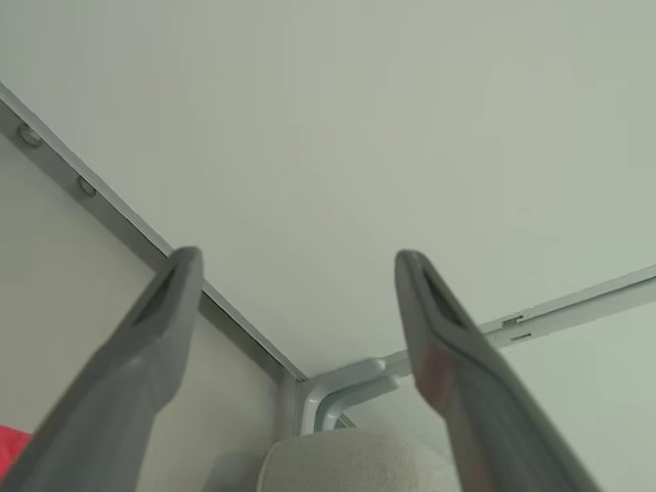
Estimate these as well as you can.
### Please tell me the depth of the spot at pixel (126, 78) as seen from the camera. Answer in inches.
around 22.0 in

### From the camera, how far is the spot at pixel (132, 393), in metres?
around 0.072 m

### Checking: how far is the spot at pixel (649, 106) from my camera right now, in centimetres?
around 58.9 cm

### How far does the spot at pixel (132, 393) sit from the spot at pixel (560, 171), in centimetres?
around 68.6 cm

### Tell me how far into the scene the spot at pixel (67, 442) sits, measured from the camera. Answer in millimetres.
around 62 mm

